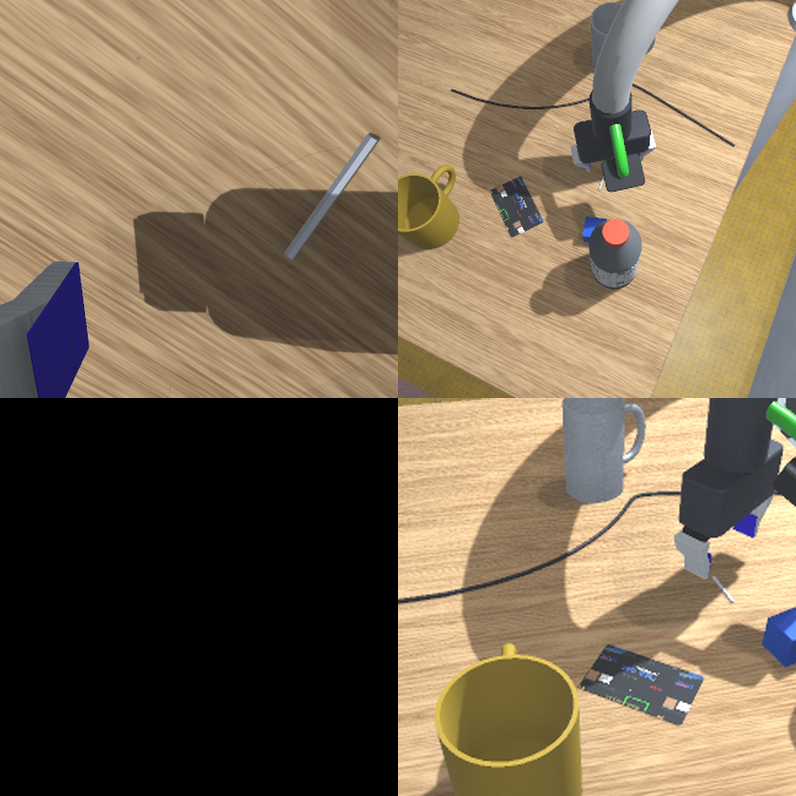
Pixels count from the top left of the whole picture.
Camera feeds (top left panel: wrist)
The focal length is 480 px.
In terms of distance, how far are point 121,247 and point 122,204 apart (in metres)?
0.013

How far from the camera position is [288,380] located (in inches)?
5.76

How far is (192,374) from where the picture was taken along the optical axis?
15.0 centimetres

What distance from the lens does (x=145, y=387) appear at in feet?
0.507

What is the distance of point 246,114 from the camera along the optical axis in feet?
0.383

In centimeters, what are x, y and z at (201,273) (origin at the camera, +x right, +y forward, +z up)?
(0.1, 13.6, -2.1)

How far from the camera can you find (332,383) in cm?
14.5

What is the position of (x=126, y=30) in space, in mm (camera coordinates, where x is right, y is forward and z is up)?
(-17, 113, 39)

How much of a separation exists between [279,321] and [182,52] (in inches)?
3.11

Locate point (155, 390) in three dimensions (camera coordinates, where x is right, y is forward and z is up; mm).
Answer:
(-14, 155, -60)

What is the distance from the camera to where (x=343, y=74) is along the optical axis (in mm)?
110

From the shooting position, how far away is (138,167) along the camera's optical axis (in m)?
0.126

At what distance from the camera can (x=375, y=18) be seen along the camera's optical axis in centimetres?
10.5

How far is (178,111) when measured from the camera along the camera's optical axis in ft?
0.390

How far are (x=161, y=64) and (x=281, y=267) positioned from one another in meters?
0.062
